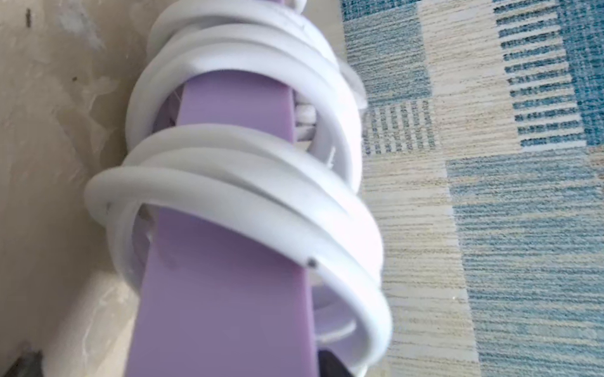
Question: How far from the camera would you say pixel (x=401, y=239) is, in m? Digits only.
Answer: 0.676

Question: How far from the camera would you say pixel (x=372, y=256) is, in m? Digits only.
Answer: 0.099

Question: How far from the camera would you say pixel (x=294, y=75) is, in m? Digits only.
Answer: 0.117

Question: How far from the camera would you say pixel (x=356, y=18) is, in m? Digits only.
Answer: 0.672

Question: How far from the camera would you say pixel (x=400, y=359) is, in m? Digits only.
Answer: 0.682

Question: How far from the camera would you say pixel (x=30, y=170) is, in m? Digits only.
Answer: 0.094

